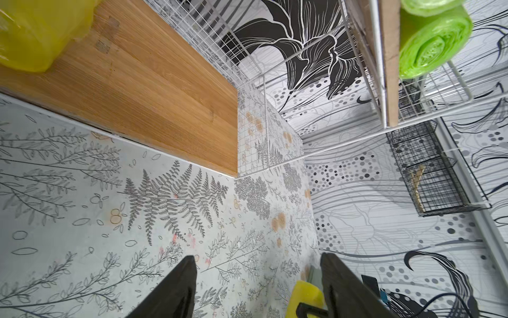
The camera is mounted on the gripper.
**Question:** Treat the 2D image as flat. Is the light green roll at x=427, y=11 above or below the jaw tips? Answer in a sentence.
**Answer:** In the 2D image, the light green roll at x=427, y=11 is above the jaw tips.

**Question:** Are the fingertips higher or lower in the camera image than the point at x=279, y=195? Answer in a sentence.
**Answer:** In the camera image, the fingertips appear lower than the point at x=279, y=195.

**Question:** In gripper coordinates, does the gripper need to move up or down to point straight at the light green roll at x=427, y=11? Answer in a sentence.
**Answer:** In gripper coordinates, pointing straight at the light green roll at x=427, y=11 requires the gripper to move up.

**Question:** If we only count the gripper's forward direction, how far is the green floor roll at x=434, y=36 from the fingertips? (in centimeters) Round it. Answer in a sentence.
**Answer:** The gripper's remaining advance to be level with the green floor roll at x=434, y=36 is 8 centimeters.

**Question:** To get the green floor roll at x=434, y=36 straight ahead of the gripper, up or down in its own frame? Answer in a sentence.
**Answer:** For pointing at the green floor roll at x=434, y=36, the required vertical shift in gripper coordinates is up.

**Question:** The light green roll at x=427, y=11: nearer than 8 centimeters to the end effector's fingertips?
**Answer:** no

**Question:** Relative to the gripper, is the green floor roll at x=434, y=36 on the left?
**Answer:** no

